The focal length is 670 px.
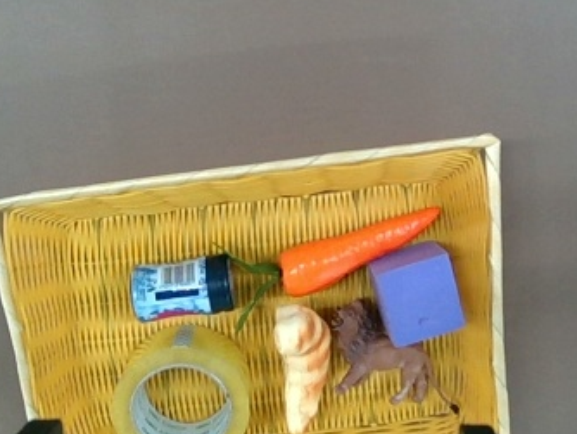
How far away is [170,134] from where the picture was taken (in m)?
0.556

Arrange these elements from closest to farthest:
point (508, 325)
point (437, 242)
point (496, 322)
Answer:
point (496, 322) → point (437, 242) → point (508, 325)

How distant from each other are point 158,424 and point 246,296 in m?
0.136

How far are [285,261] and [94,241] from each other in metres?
0.164

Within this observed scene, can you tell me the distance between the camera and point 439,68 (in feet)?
1.788

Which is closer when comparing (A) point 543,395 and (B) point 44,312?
(B) point 44,312

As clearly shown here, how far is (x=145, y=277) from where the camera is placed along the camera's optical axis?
21.16 inches

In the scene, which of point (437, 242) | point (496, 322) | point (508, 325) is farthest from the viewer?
point (508, 325)

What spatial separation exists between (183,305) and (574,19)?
0.394 meters

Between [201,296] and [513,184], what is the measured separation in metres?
0.278

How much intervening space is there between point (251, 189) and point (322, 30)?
142mm

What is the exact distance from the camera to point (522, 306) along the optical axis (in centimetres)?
58.5

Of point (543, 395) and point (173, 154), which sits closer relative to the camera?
point (173, 154)

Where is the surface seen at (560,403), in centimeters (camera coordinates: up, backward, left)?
(-17.0, -60.4, -24.8)

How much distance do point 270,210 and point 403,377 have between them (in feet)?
0.604

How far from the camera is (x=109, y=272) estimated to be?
57.5 centimetres

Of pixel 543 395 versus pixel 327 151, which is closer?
pixel 327 151

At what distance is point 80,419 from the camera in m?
0.592

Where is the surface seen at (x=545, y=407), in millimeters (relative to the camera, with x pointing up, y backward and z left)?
(-173, -604, -234)

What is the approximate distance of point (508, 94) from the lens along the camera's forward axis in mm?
549

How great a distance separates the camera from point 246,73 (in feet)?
1.790

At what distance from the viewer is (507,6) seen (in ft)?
1.754

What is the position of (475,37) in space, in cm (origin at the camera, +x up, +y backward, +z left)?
(14.8, -54.0, -15.4)
